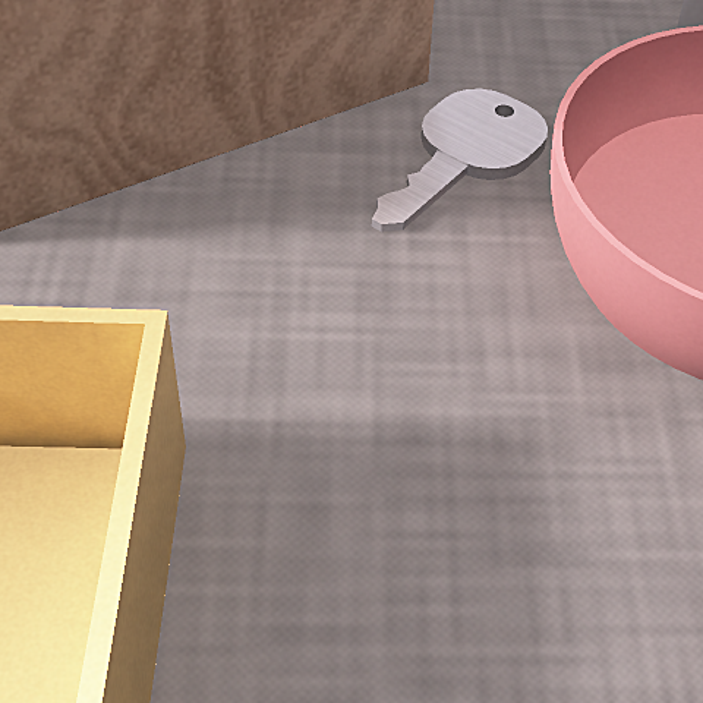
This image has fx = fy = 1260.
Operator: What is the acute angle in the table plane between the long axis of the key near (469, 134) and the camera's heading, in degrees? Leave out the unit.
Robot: 37
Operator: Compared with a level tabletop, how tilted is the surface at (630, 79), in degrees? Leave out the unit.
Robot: 83
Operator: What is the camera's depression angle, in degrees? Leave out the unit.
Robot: 48
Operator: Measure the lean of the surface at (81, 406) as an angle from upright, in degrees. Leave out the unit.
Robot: 0
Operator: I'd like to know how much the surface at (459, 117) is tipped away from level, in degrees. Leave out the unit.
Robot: 0
